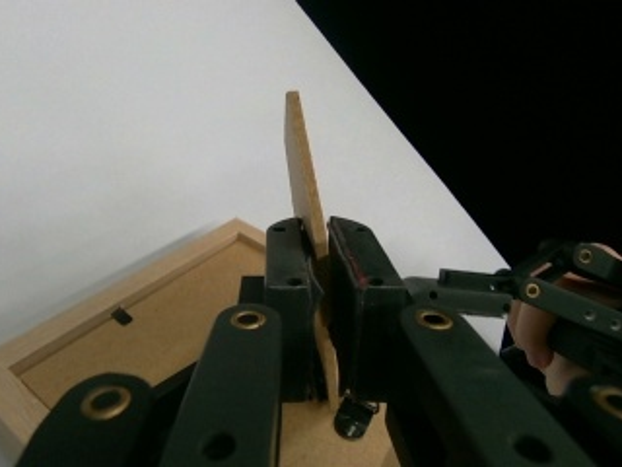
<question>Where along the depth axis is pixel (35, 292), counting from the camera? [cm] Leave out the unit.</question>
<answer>14.9</answer>
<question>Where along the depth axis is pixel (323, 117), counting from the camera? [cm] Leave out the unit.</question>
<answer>37.4</answer>
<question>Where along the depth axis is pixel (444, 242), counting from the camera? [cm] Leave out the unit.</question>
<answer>41.0</answer>
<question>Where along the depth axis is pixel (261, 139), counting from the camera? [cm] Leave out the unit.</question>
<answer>29.3</answer>
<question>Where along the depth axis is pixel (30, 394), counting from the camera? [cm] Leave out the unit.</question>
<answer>9.7</answer>
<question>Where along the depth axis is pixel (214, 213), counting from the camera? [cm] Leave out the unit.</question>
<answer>22.8</answer>
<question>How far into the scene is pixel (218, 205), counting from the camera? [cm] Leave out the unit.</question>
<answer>23.3</answer>
